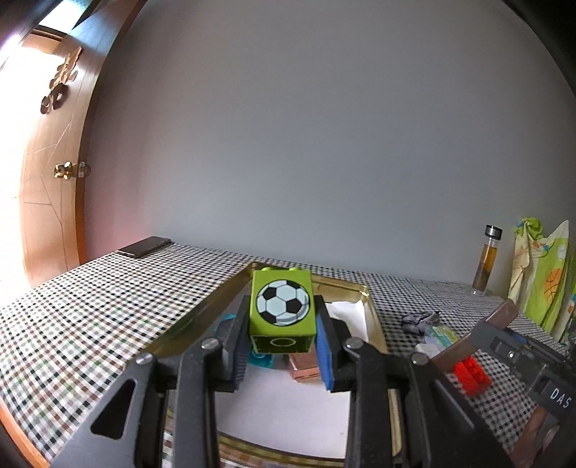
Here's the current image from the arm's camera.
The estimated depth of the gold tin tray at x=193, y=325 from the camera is 203 mm.
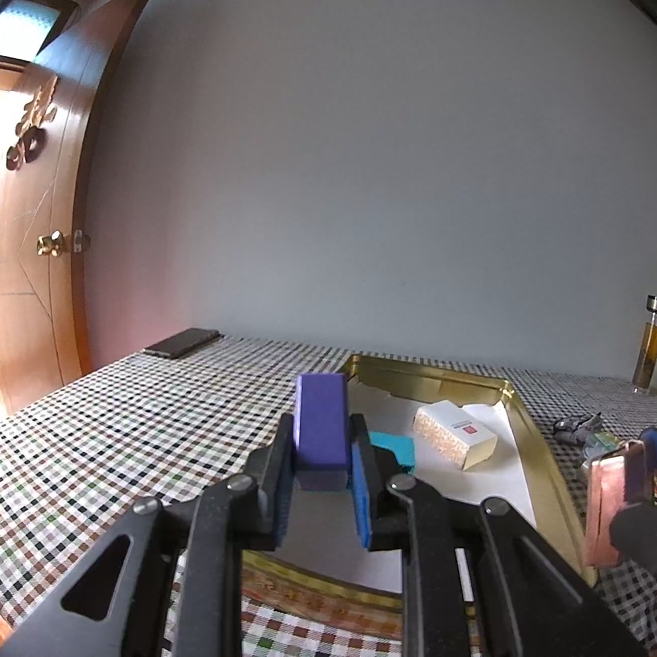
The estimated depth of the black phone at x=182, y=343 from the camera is 503 mm.
